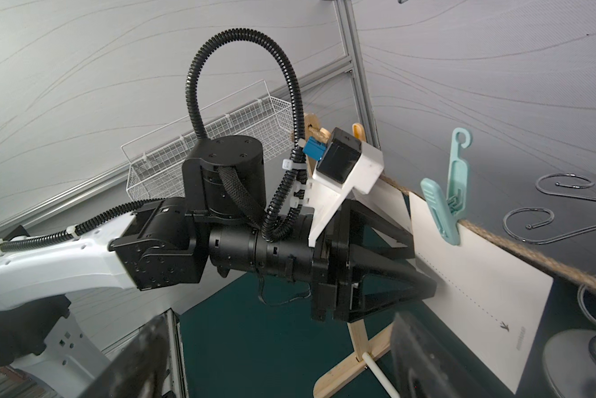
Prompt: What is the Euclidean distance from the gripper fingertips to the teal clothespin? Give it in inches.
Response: 6.2 inches

